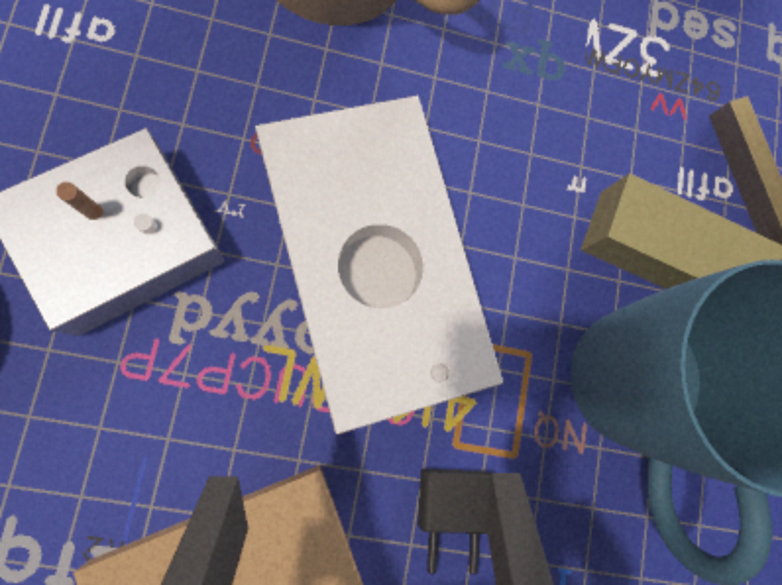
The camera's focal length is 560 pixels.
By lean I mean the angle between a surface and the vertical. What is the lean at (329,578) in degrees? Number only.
90
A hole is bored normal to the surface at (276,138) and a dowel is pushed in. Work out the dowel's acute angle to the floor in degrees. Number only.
90
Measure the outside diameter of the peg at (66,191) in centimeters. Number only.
0.7
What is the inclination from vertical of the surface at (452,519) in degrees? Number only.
90
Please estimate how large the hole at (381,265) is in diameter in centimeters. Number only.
3.8
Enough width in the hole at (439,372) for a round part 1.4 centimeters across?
No
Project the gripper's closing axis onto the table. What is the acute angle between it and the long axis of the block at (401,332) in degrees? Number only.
74
